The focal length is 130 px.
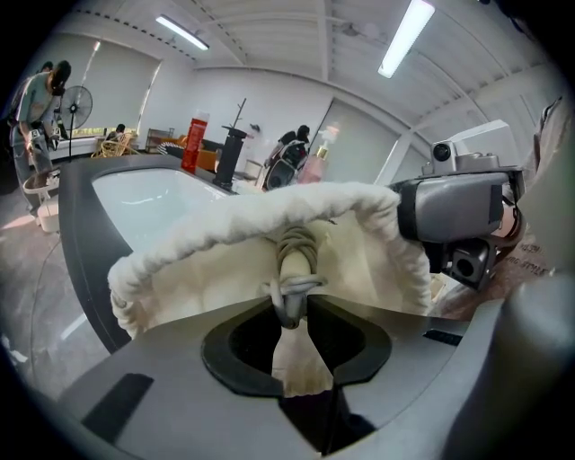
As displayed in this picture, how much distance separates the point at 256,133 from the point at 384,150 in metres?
2.774

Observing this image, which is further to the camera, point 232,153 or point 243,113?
point 243,113

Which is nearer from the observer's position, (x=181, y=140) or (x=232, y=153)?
(x=232, y=153)

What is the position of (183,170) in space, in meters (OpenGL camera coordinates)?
(-0.398, 0.216, -0.397)

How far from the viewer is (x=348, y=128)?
2.343 meters

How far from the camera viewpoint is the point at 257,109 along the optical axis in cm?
233.3

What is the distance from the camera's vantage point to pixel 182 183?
34.2 centimetres

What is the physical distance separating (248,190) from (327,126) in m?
2.978

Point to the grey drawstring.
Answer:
(295, 239)

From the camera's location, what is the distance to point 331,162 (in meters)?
2.651

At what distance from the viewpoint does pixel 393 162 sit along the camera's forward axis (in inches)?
91.29

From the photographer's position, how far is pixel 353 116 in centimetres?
223.1

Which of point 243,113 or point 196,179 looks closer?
point 196,179

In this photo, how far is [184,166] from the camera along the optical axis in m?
0.403

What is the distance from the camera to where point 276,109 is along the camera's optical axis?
2.306 metres

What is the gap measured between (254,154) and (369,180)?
8.401 ft

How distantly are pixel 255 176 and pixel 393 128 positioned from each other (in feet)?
10.289

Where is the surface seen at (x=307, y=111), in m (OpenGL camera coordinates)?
(0.312, 2.414, -2.273)
